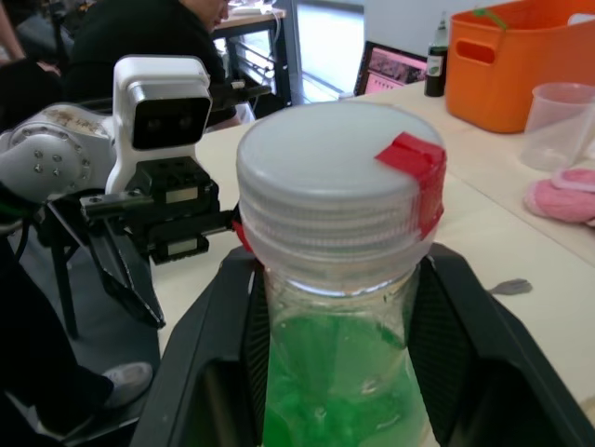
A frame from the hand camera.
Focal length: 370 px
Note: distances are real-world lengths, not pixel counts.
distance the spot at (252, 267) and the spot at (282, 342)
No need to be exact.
2 cm
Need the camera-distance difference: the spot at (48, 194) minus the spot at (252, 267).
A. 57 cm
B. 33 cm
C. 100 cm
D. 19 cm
D
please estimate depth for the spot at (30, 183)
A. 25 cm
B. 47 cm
A
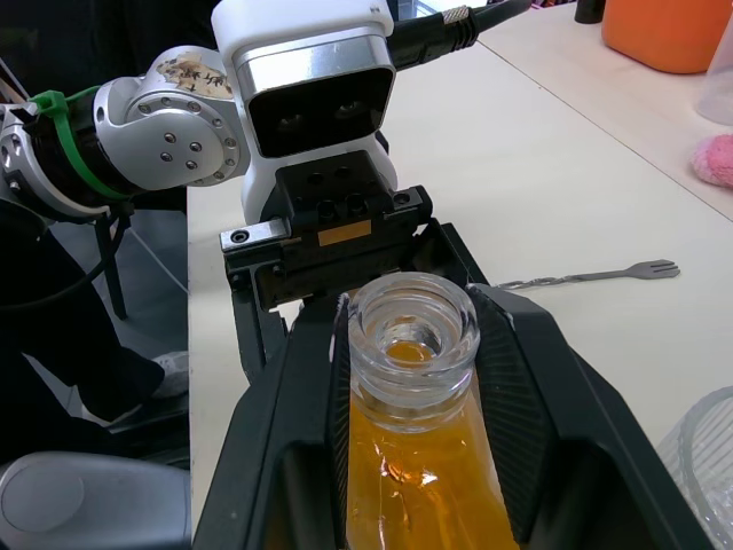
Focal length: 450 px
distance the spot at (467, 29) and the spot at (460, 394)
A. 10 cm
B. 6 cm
A
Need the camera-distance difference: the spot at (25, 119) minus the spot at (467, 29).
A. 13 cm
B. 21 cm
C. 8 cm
C
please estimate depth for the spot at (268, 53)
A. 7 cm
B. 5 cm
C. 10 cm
C
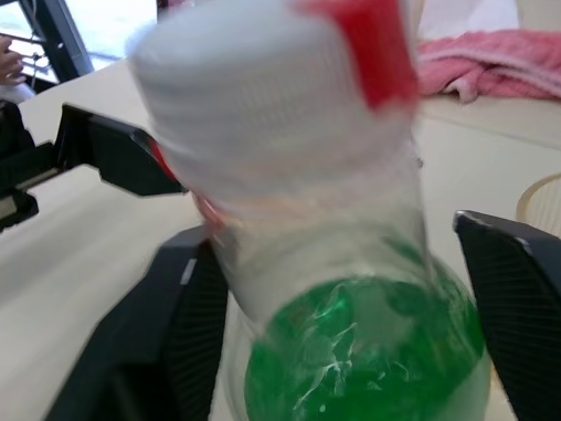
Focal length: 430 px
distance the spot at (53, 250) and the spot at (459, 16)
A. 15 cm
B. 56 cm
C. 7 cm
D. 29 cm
B
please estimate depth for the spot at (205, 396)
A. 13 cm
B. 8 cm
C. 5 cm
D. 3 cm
B
